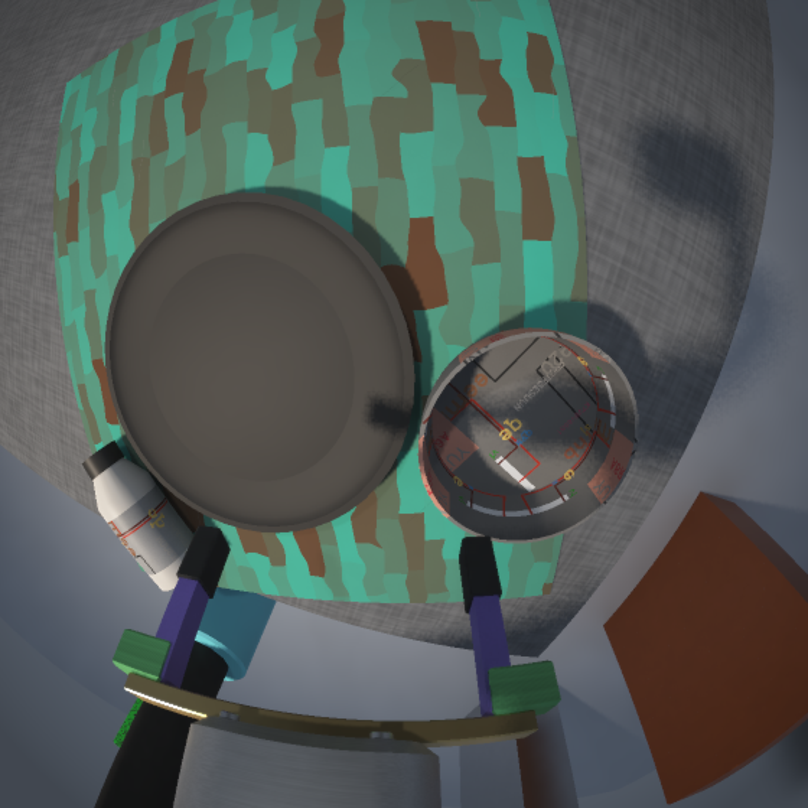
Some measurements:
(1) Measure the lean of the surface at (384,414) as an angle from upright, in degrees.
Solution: 67°.
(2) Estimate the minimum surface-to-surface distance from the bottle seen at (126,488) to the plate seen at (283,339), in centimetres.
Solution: 0.6 cm.
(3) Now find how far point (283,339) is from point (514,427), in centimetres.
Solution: 12.7 cm.
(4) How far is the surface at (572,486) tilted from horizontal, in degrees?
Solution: 80°.
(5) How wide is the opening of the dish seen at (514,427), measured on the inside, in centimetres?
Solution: 9.7 cm.
